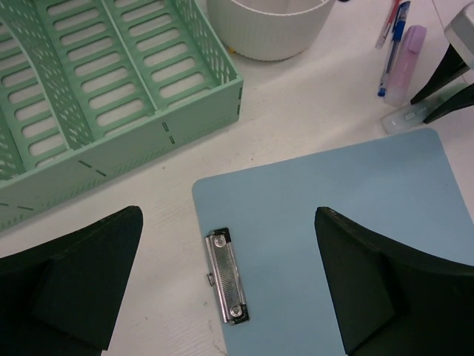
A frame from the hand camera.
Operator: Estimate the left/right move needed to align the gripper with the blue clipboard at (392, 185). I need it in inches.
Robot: Roughly 7.4 in right for the blue clipboard at (392, 185).
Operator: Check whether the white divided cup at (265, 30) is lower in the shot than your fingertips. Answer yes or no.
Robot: No.
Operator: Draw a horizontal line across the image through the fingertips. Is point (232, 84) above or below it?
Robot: In the image, point (232, 84) is above the fingertips.
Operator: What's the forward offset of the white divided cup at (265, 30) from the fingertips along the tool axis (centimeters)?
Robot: Approx. 22.3 cm.
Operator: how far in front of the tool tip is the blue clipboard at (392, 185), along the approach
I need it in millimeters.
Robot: 129 mm ahead.
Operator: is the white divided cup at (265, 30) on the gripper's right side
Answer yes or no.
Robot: yes
